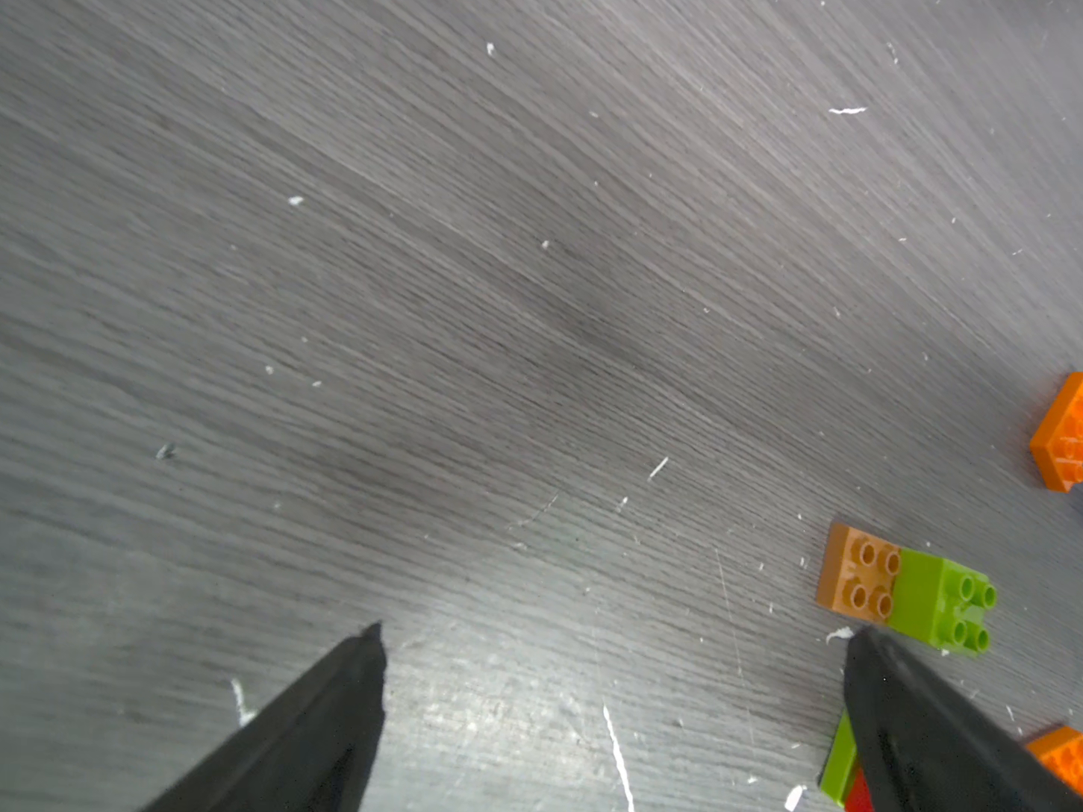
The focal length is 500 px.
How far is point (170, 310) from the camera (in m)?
0.120
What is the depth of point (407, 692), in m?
0.140
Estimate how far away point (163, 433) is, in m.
0.119
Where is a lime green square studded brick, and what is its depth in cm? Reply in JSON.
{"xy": [945, 597], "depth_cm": 19.9}
